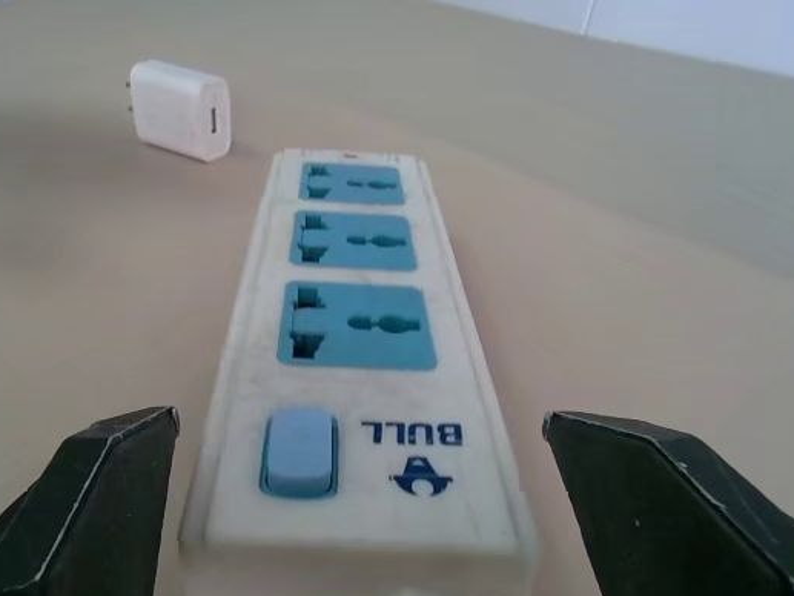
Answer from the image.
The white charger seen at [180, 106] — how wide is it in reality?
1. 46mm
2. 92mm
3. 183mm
1.
